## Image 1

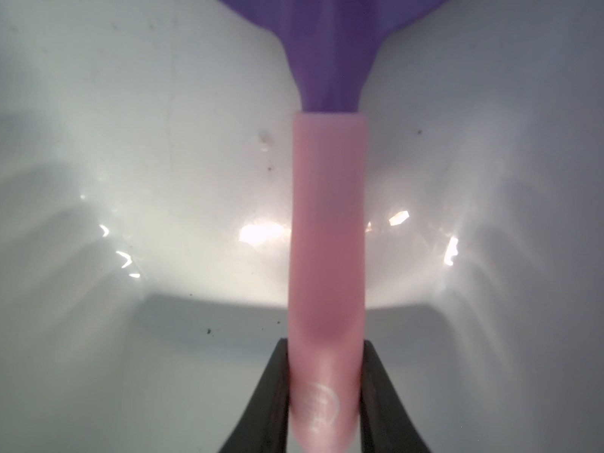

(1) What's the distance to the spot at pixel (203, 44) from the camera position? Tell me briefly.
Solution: About 2.5 inches.
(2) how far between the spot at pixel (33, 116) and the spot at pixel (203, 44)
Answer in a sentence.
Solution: That's roughly 2.1 inches.
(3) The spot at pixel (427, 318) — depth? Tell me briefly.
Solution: Approximately 4.2 inches.
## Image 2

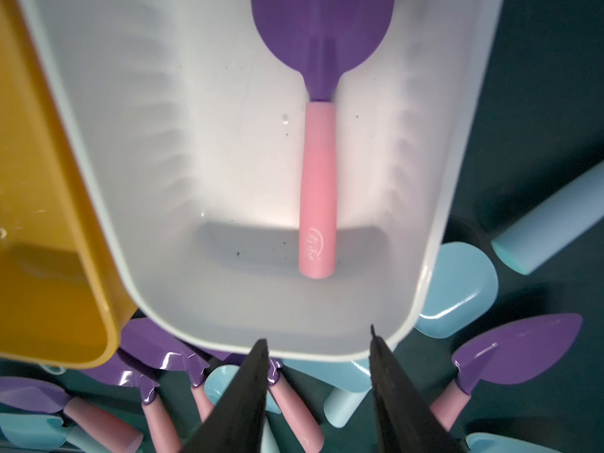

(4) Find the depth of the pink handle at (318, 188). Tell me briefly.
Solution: Estimated at 5.9 inches.
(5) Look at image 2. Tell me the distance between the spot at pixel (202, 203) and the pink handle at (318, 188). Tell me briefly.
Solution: Somewhere around 3.5 inches.
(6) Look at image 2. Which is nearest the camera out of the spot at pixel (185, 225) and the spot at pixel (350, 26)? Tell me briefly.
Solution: The spot at pixel (350, 26), it seems.
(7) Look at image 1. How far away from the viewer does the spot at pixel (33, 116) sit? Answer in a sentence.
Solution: The spot at pixel (33, 116) sits about 2.9 inches away.
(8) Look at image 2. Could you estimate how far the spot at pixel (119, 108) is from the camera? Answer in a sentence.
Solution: That's 4.9 inches.
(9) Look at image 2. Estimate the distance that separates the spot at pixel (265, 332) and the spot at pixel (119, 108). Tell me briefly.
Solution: Close to 5.5 inches.
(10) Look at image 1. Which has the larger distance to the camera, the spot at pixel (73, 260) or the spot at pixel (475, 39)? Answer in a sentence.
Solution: That would be the spot at pixel (73, 260).
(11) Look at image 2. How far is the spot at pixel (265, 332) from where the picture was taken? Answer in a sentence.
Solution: The spot at pixel (265, 332) sits about 6.5 inches away.
